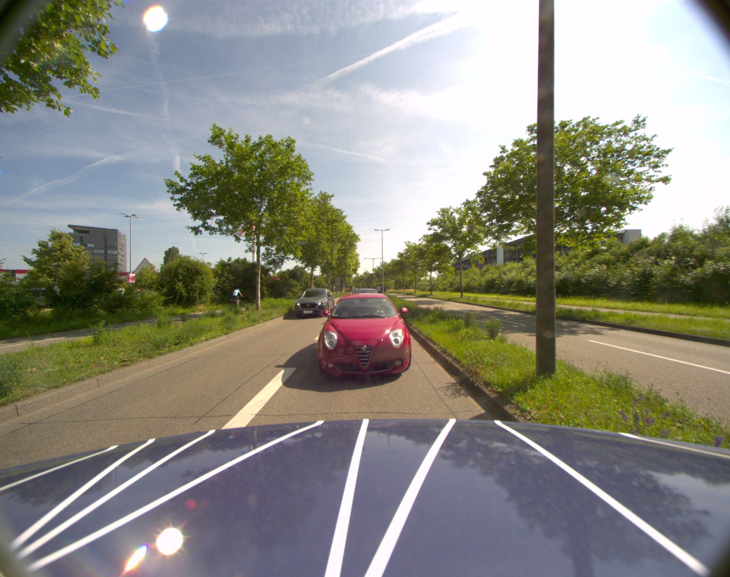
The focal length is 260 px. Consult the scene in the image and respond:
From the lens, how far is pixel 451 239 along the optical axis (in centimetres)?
3200

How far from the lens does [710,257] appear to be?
60.2ft

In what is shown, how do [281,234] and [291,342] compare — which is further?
[281,234]

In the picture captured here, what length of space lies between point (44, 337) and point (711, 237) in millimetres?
38652

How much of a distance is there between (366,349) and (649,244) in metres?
34.5

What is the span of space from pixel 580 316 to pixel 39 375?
17.8m

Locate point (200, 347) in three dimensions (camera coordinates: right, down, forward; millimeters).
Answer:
(-4646, 1563, 7162)

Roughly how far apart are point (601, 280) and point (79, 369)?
112 ft

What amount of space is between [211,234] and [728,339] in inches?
836

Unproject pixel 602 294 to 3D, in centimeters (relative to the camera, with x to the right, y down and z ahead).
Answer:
(2229, 32, 2423)

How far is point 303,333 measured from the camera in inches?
397

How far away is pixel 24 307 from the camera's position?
1015 centimetres

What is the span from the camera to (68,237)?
18.4 meters

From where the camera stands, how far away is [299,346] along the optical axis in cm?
763

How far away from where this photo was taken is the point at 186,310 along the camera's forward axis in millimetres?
18805

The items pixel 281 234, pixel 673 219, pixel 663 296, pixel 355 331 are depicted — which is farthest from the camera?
pixel 673 219

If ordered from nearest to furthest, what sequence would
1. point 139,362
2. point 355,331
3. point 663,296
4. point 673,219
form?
point 355,331 < point 139,362 < point 663,296 < point 673,219

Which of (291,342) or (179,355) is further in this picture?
(291,342)

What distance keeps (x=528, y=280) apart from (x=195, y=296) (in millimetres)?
39447

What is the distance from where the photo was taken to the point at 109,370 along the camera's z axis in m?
4.95

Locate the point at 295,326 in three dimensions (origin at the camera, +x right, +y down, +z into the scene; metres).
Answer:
(-3.32, 1.63, 12.01)

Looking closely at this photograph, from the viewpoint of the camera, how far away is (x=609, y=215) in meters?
12.5

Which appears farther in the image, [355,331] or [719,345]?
[719,345]
